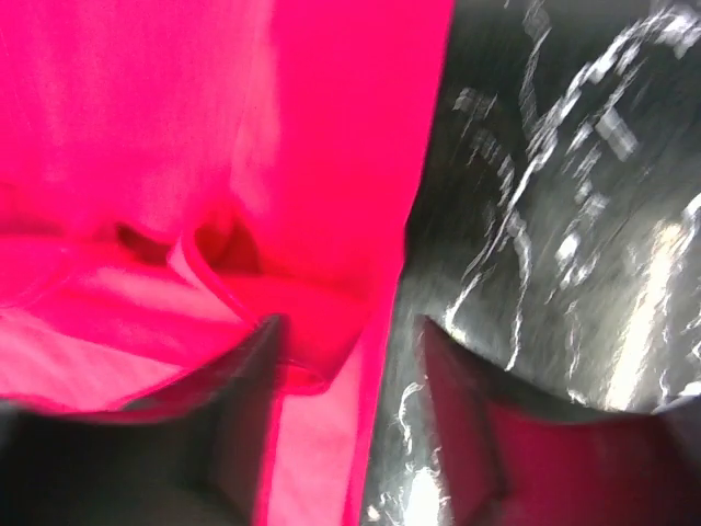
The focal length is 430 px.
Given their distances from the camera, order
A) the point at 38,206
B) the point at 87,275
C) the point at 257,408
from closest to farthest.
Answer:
the point at 257,408 < the point at 87,275 < the point at 38,206

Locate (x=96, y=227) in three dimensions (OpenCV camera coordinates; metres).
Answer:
(-0.119, -0.019, 0.197)

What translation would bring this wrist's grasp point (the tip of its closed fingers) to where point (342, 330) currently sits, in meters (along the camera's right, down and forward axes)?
(-0.003, 0.004, 0.015)

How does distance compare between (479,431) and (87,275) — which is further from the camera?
(87,275)

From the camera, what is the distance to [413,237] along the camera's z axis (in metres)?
0.18

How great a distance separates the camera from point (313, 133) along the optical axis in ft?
0.55

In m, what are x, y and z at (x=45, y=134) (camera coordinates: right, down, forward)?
(-0.146, -0.063, 0.199)

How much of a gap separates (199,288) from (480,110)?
0.13m

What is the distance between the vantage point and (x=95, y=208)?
0.646ft

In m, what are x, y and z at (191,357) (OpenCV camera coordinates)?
(-0.067, 0.037, 0.174)

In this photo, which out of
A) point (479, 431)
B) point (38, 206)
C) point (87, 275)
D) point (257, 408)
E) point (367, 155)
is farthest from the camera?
point (38, 206)

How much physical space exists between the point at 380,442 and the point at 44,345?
7.44 inches

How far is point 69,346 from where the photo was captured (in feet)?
0.75

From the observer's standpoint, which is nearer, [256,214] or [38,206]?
[256,214]

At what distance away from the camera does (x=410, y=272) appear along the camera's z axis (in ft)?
0.61

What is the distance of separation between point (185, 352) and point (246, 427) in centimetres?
8.7

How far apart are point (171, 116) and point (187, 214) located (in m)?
0.04

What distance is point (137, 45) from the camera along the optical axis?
17.9cm

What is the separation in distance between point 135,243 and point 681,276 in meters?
0.23

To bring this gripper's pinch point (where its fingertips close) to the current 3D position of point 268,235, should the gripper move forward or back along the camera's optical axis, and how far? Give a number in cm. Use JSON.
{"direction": "forward", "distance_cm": 2.7}

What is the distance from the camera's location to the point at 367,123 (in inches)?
6.50

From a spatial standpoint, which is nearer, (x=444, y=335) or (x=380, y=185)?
(x=444, y=335)

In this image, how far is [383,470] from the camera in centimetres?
22.3

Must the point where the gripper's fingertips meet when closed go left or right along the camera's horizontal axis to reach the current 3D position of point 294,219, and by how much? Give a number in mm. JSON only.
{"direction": "left", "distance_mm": 23}

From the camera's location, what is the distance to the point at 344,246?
0.577 ft

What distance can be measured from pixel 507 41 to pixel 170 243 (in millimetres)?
159

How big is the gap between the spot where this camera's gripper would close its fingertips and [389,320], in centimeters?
4.8
